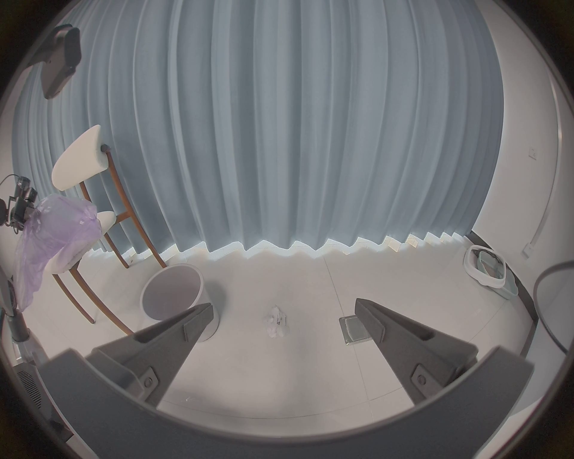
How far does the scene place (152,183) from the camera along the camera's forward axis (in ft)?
1.81

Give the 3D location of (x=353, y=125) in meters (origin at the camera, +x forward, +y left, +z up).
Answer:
(0.504, -0.265, 0.415)

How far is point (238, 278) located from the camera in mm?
698

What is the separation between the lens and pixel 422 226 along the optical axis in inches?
30.40

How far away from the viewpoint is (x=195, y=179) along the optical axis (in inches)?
23.09

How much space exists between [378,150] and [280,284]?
718mm

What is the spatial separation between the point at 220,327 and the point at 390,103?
110.5 centimetres

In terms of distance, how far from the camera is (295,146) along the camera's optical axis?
555 mm

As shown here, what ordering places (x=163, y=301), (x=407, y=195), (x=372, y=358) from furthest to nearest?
(x=407, y=195) > (x=163, y=301) > (x=372, y=358)

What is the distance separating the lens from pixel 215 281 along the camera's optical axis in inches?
26.95

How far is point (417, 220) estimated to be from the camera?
29.77 inches

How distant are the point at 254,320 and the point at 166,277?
0.36 meters

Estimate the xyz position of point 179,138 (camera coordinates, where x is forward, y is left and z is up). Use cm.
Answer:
(47.2, 41.5, 35.8)

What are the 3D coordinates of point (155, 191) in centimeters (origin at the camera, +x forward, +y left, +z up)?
(57.3, 61.0, 18.3)

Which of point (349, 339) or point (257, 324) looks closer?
point (349, 339)

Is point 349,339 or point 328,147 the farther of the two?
point 328,147

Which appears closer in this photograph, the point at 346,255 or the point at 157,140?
the point at 157,140

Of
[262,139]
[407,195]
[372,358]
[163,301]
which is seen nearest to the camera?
[372,358]

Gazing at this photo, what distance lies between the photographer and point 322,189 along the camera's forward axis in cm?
63.5

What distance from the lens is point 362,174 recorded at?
614 mm

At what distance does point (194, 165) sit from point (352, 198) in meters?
0.72

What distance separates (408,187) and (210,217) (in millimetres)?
1005

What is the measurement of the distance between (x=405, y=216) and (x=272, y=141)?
78.0cm
